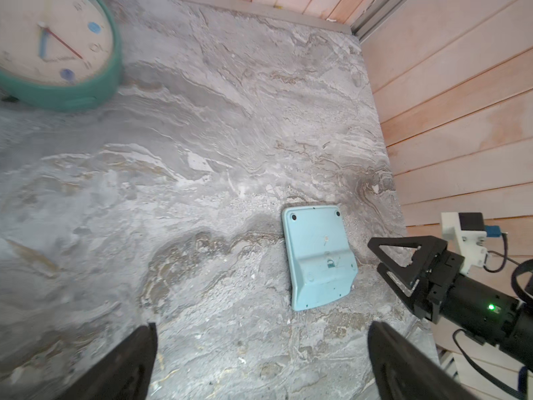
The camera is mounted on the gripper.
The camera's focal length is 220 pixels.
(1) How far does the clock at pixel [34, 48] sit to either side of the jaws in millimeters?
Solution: left 204 mm
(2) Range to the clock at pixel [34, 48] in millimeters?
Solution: 201 mm
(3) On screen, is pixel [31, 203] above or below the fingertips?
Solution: above
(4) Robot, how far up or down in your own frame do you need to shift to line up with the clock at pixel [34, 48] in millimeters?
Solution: up 115 mm
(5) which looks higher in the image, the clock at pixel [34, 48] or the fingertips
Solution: the clock at pixel [34, 48]
